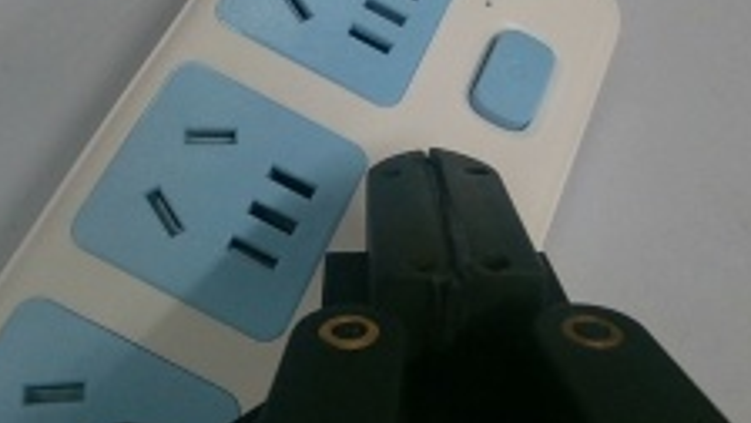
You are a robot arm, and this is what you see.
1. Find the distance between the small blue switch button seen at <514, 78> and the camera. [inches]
Around 4.9 in.
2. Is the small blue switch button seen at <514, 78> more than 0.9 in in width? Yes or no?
No.
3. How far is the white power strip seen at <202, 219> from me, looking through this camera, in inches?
Around 4.3 in.
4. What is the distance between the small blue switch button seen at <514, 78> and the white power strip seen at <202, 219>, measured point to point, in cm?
Around 5.8 cm.
